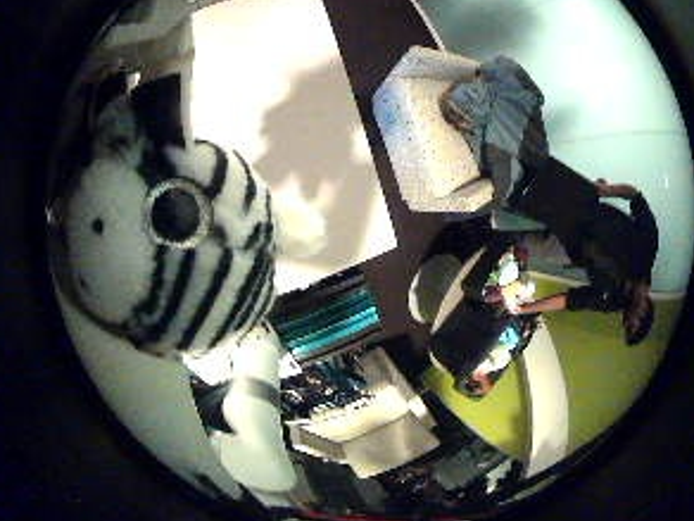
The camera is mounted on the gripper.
[request] i need the depth for pixel (443,234)
[reply] 1334 millimetres.
[request] Estimate the distance from the camera to pixel (436,103).
[reply] 585 millimetres.
[request] camera to pixel (331,210) longer than camera to pixel (438,127)? Answer yes or no.
[reply] No.
[request] Find the distance between pixel (417,208) and the camera.
[reply] 982 millimetres.
